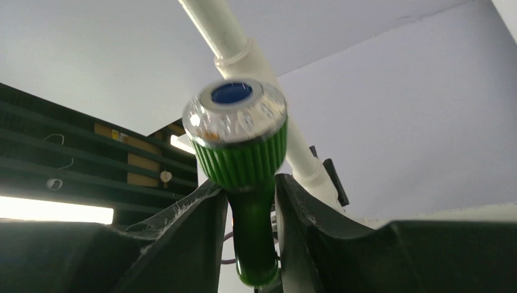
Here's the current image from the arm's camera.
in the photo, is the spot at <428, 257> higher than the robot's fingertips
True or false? false
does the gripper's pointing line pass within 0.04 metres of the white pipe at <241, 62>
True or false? true
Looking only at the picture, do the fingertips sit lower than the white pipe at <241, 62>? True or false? true
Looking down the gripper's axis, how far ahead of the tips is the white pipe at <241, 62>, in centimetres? 7.5 centimetres
